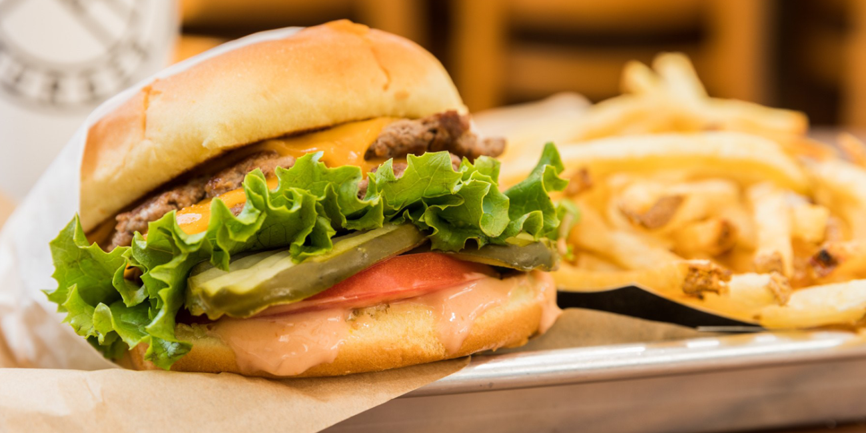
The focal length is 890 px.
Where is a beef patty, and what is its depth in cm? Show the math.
Position in the image: (384, 146)
Opposite edges: (118, 215), (502, 138)
Size in the image = sqrt((502 - 118)^2 + (215 - 138)^2) = 392 px
Actual size: about 9.2 cm
Distance = focal length * actual size / size in the image = 890 * 9.2 / 392 = 20.9 cm
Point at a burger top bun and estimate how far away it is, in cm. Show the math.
Position in the image: (254, 106)
Opposite edges: (83, 160), (429, 54)
Size in the image = sqrt((429 - 83)^2 + (160 - 54)^2) = 362 px
Actual size: about 8.5 cm
Distance = focal length * actual size / size in the image = 890 * 8.5 / 362 = 20.9 cm
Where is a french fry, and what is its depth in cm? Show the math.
Position in the image: (681, 156)
Opposite edges: (504, 166), (795, 161)
Size in the image = sqrt((795 - 504)^2 + (166 - 161)^2) = 291 px
Actual size: about 8.9 cm
Distance = focal length * actual size / size in the image = 890 * 8.9 / 291 = 27.2 cm
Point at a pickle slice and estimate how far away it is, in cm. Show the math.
Position in the image: (288, 274)
Opposite edges: (186, 302), (425, 236)
Size in the image = sqrt((425 - 186)^2 + (302 - 236)^2) = 248 px
Actual size: about 5.2 cm
Distance = focal length * actual size / size in the image = 890 * 5.2 / 248 = 18.7 cm
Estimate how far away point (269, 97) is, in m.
0.20
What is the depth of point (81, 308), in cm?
19.8
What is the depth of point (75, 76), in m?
0.31
